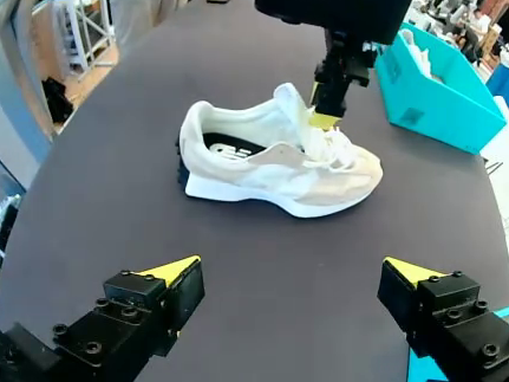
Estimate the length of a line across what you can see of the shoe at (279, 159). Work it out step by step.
Actual span: about 14.5 cm
Edge pixels: (271, 202), (293, 87)
Span in the image = sqrt((293 - 271)^2 + (202 - 87)^2) = 117 px
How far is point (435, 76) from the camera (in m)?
0.734
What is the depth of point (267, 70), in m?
0.514
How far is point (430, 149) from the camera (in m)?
0.501
